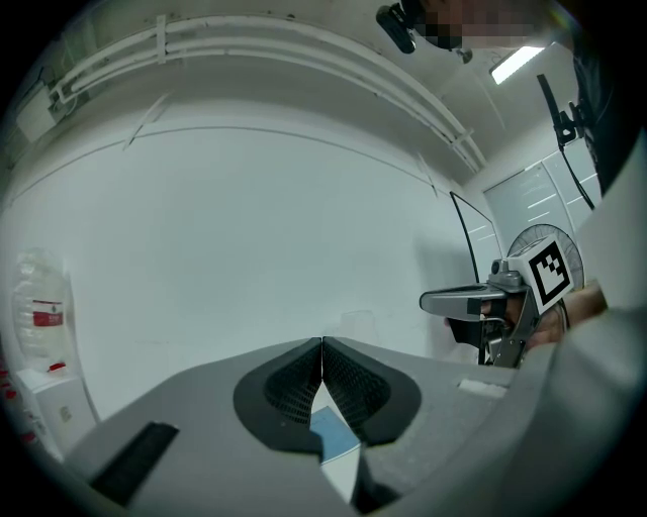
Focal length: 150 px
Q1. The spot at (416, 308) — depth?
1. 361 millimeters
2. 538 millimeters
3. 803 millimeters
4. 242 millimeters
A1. 3

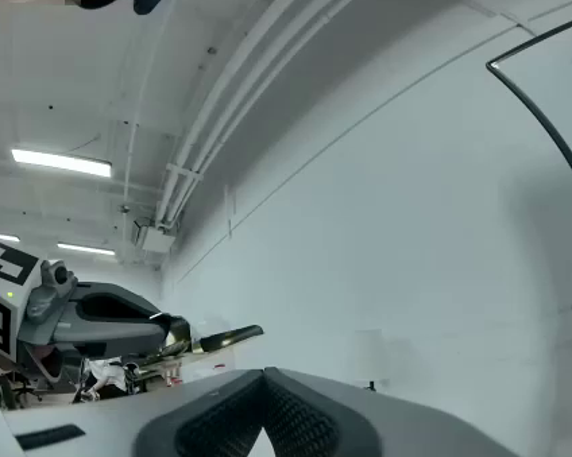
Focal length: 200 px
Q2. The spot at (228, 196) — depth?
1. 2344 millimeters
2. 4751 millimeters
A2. 1

